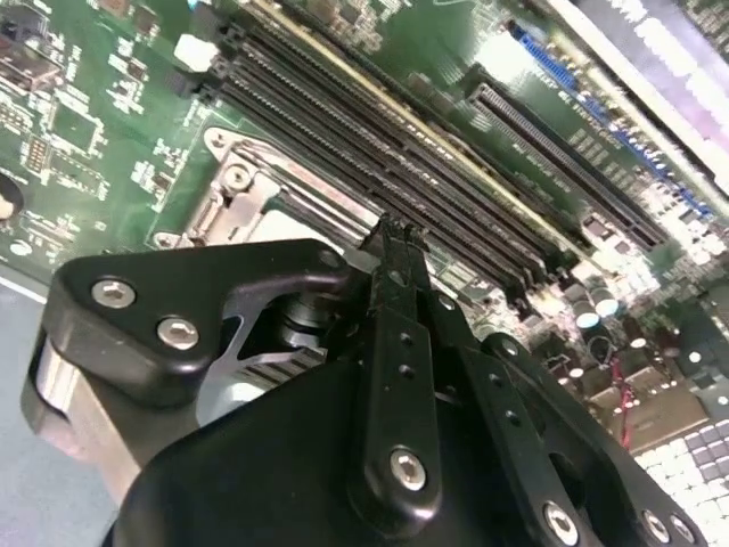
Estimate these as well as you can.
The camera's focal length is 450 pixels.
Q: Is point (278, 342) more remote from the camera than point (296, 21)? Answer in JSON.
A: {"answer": false}
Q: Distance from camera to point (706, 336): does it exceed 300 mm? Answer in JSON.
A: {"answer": false}
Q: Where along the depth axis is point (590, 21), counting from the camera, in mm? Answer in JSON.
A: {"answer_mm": 69}
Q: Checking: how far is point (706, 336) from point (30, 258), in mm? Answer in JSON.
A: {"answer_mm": 295}
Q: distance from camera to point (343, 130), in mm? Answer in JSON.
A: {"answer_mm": 151}
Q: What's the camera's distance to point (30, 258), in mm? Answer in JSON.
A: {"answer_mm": 204}
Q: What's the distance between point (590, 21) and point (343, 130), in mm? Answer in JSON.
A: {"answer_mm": 93}
